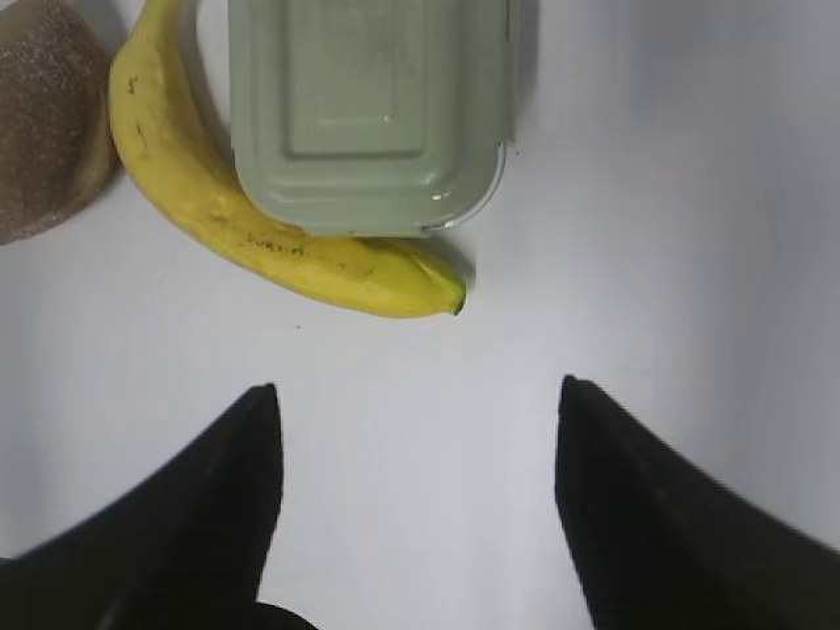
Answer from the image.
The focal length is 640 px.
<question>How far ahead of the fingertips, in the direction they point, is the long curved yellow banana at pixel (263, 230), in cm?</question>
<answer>about 15.5 centimeters</answer>
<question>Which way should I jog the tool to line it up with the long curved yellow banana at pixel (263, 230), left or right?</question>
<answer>left</answer>
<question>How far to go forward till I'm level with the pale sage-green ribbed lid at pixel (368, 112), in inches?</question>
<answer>about 5.2 inches</answer>
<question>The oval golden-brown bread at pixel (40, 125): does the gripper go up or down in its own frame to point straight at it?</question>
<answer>up</answer>
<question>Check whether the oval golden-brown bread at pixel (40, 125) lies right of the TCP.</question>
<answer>no</answer>
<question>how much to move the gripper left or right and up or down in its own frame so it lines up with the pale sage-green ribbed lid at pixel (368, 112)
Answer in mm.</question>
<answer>left 14 millimeters; up 37 millimeters</answer>
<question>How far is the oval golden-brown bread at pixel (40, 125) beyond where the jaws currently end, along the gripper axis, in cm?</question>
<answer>about 18.1 centimeters</answer>
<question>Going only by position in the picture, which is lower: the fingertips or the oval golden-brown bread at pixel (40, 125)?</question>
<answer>the fingertips</answer>
